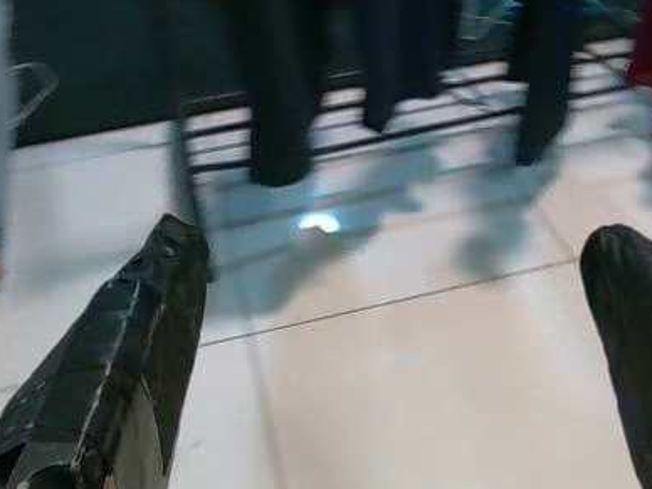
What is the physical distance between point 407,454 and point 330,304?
0.780 feet

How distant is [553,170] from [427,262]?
31.8 cm

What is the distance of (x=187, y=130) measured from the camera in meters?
1.03

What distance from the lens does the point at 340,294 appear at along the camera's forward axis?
0.99m

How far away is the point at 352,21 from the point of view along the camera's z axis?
32.55 inches

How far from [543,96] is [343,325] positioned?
0.43m

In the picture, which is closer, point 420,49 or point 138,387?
point 138,387

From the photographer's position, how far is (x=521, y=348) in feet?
3.03

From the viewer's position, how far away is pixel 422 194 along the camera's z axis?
1.14 metres

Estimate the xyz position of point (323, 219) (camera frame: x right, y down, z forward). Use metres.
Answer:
(-0.005, -0.041, 1.103)

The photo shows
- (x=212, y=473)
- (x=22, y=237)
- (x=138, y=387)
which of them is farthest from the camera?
(x=22, y=237)

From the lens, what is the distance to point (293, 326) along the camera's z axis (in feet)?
3.15

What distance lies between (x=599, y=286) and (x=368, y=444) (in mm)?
774

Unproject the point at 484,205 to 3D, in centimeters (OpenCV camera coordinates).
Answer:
(25.7, -6.4, 111.5)

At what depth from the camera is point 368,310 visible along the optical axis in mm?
976

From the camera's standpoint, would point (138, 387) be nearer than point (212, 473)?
Yes

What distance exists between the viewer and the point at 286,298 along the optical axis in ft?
3.26

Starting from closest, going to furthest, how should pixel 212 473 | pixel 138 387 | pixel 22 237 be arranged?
pixel 138 387 < pixel 212 473 < pixel 22 237

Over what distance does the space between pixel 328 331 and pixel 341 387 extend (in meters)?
0.09

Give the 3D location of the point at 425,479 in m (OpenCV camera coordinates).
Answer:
(0.115, 0.269, 0.814)

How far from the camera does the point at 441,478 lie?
2.674ft

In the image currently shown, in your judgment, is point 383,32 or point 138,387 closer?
point 138,387

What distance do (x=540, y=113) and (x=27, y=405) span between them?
1007 mm
